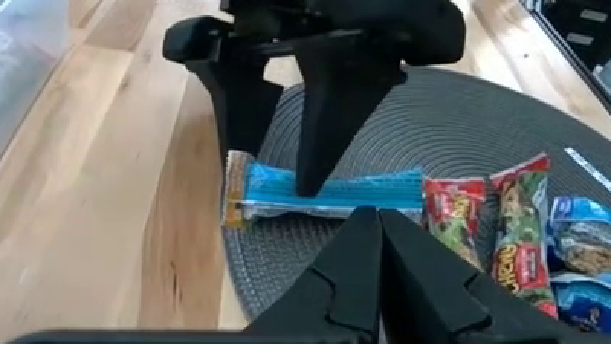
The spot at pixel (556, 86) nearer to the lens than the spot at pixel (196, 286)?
No.
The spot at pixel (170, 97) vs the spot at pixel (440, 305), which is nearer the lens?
The spot at pixel (440, 305).
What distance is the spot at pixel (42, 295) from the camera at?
That's 9.1 in.
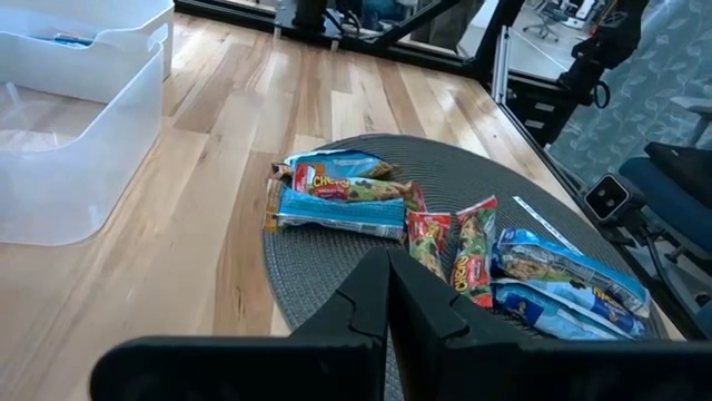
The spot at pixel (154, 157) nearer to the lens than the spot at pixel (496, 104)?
Yes.
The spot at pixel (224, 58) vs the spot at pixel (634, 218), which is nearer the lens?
The spot at pixel (634, 218).
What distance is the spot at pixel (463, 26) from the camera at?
That's 30.6 in.
